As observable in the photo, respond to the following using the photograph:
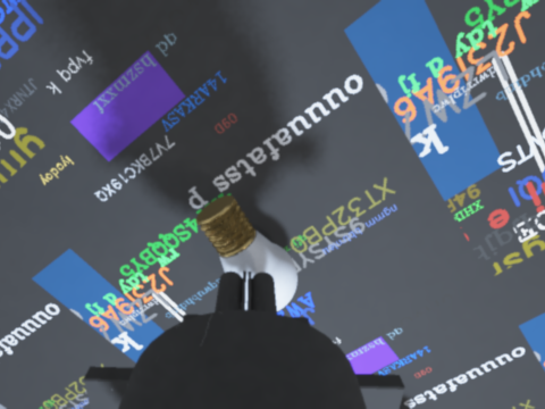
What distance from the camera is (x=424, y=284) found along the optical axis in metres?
0.253

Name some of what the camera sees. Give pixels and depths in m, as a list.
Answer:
- bulb (246, 248): 0.193 m

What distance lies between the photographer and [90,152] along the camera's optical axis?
0.647 ft

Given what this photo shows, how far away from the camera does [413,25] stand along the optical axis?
18.5 centimetres

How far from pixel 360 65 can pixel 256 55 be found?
0.056m

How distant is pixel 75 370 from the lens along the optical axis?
264mm

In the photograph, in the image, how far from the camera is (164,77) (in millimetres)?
184

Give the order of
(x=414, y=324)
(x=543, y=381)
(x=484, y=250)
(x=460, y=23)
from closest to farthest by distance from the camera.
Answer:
(x=460, y=23) < (x=484, y=250) < (x=414, y=324) < (x=543, y=381)

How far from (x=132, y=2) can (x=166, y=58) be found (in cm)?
2.9

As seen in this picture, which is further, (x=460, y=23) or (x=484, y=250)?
(x=484, y=250)

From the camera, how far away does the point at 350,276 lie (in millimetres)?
246

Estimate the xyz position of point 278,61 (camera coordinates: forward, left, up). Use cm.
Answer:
(18.6, -0.3, 7.6)

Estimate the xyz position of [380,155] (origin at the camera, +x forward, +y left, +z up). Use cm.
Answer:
(21.2, -6.4, 2.9)

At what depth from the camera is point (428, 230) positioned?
0.771 ft

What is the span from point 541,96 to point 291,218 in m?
0.155

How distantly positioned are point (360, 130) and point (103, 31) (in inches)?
5.80

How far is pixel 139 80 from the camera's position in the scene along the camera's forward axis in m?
0.184

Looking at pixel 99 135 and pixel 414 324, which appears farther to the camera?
pixel 414 324
